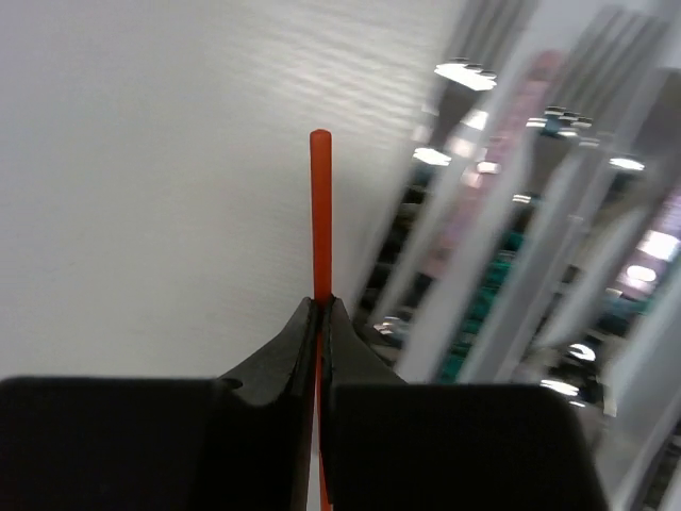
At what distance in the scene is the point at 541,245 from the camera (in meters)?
0.207

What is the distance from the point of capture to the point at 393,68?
0.197 meters

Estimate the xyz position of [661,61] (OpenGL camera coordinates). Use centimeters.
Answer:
(14.4, 9.0, -18.5)

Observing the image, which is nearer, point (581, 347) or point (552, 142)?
point (552, 142)

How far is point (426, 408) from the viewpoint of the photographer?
0.107 ft

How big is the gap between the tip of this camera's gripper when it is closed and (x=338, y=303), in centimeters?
1.6

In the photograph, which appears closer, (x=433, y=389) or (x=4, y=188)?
(x=433, y=389)

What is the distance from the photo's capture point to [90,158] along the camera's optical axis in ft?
0.706

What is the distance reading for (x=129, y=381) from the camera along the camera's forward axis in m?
0.034

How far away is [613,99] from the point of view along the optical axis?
0.618 feet

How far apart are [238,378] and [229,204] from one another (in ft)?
0.502

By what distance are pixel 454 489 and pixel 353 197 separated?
7.47 inches

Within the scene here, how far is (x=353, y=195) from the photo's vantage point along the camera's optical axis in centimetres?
21.2

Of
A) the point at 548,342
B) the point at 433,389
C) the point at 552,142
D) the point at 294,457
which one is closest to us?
the point at 433,389

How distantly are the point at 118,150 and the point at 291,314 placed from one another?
0.124 meters

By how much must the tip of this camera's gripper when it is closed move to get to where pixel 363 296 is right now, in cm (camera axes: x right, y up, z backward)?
(1.8, -0.2, -7.0)

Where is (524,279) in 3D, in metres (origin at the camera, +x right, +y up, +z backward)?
(0.093, -0.009, -0.211)

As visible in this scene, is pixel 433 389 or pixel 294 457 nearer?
pixel 433 389

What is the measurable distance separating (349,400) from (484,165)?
0.620 feet

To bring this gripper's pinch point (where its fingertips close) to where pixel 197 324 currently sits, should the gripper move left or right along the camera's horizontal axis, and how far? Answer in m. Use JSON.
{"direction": "left", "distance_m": 0.074}

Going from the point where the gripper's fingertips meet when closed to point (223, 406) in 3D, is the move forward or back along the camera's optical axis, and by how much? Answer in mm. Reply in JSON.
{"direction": "back", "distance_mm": 111}

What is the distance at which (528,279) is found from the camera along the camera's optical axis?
211mm

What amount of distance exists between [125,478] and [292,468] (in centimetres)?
4.0

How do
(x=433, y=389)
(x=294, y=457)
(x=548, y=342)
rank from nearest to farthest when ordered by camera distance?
(x=433, y=389) → (x=294, y=457) → (x=548, y=342)

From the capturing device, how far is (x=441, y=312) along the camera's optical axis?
0.219 meters

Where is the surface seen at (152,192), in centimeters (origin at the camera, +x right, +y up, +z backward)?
(-9.9, 3.7, -21.8)
